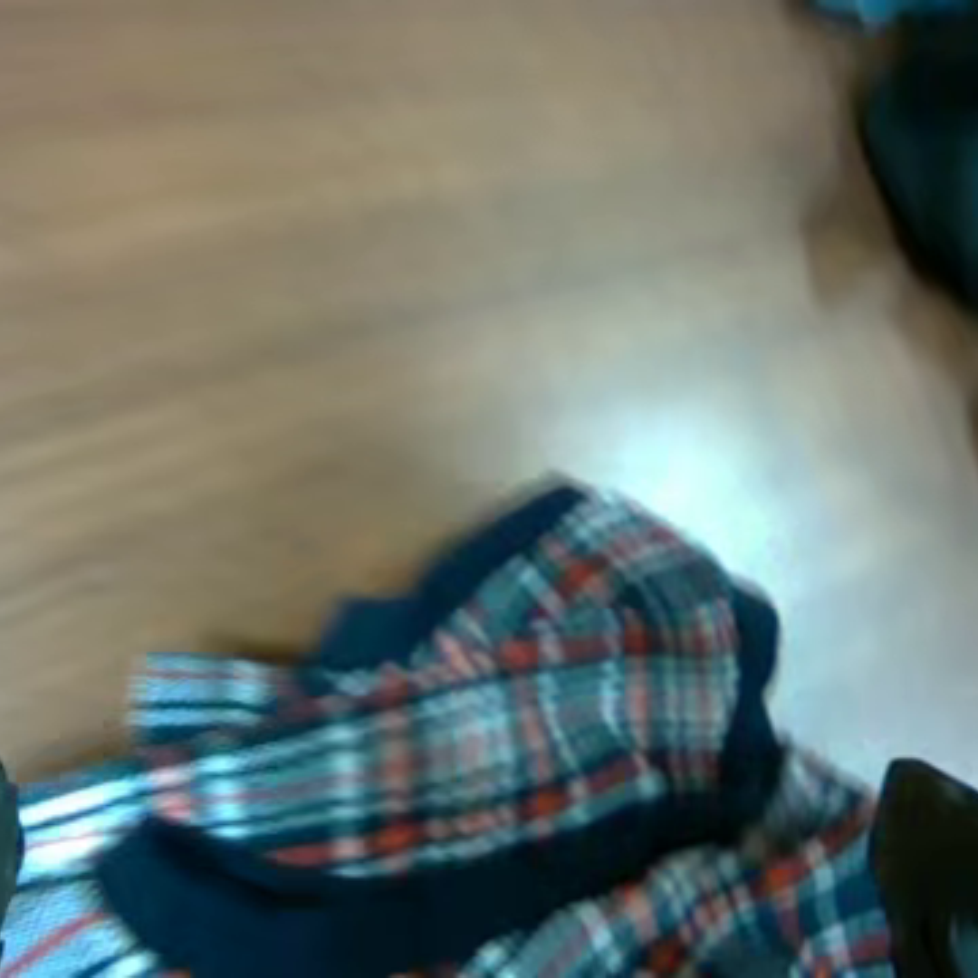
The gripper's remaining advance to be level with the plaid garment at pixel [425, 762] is 10.3 cm.
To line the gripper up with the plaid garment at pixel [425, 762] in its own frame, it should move 0.6 cm to the left and 9.1 cm down.
